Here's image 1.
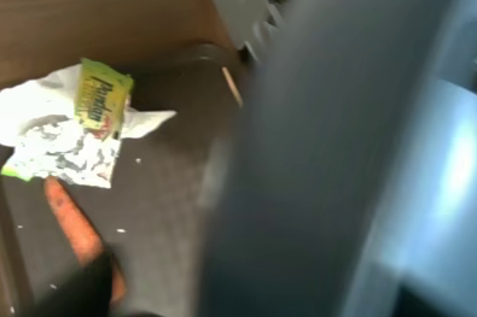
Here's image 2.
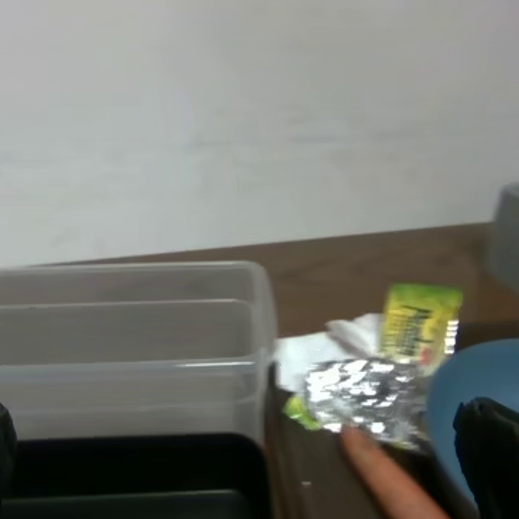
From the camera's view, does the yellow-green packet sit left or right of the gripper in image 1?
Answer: Left.
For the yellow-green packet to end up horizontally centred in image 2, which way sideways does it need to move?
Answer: Left.
